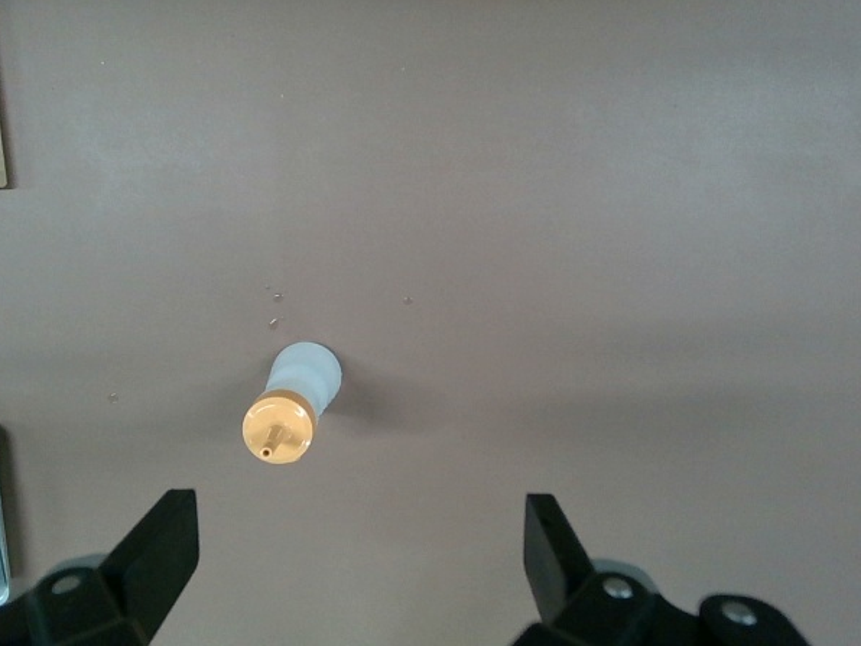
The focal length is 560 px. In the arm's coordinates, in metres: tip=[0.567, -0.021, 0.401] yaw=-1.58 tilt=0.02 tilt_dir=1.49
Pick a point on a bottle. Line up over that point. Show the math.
Bottle: at (280, 421)
Where the gripper would land: (396, 314)
Offset right in the image ≈ -0.081 m
Offset up in the image ≈ -0.055 m
Image right, in the arm's axes = (cos(yaw), sin(yaw)) = (cos(-1.58), sin(-1.58)) = (-0.009, -1.000)
Image up, in the arm's axes = (-sin(yaw), cos(yaw)) = (1.000, -0.009)
Move = offset right × image right + offset up × image up = -0.081 × (-0.009, -1.000) + (-0.055) × (1.000, -0.009) = (-0.054, 0.081) m
Goal = tip + move = (0.567, -0.021) + (-0.054, 0.081) = (0.513, 0.060) m
Length of the move = √((-0.054)² + 0.081²) = 0.097 m
Lined up before the move (within 0.02 m)? 0.097 ≥ 0.02, so no
